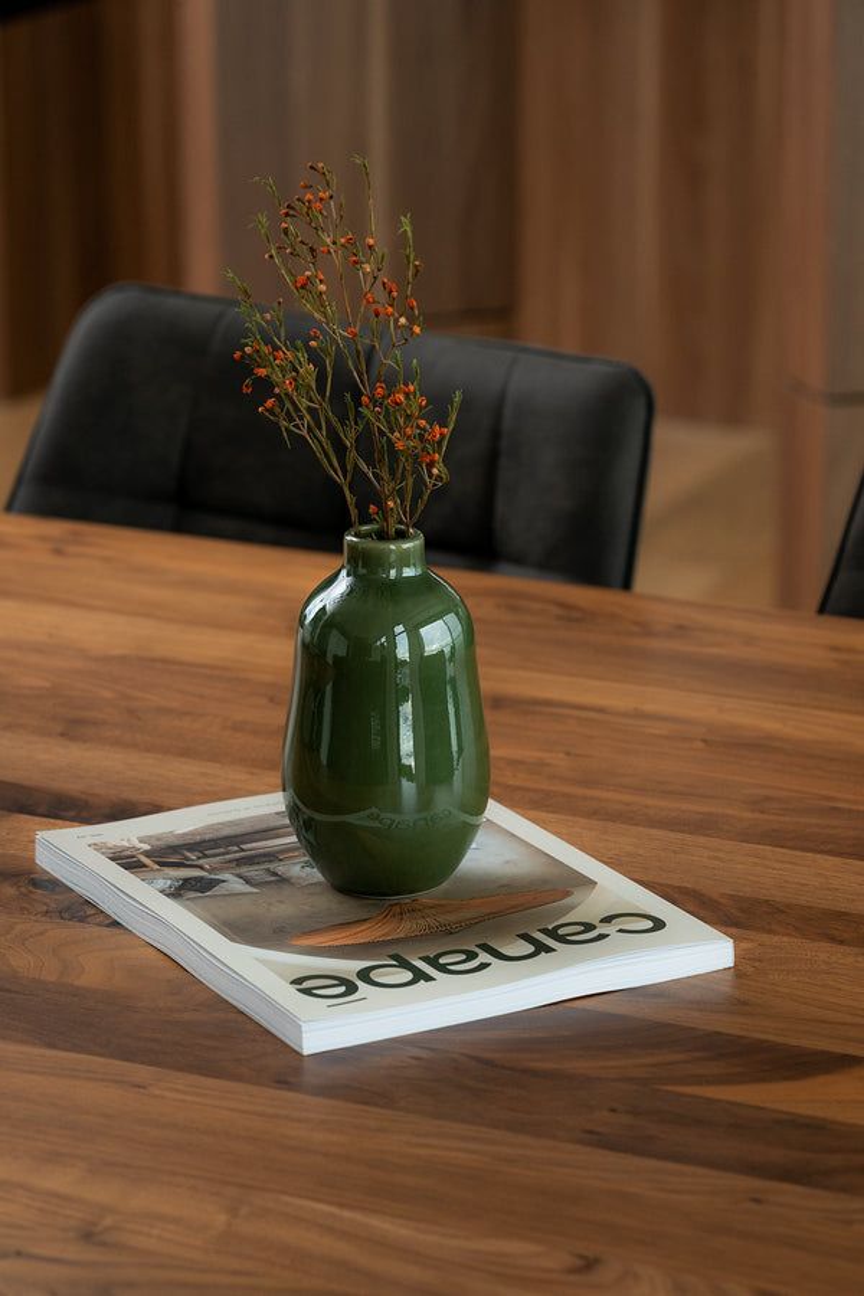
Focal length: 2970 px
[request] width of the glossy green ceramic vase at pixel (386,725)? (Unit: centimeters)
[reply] about 10 cm
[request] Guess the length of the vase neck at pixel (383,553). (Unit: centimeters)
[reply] about 4 cm
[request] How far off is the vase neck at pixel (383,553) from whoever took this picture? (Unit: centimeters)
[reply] about 153 cm
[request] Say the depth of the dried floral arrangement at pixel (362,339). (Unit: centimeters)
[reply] about 147 cm
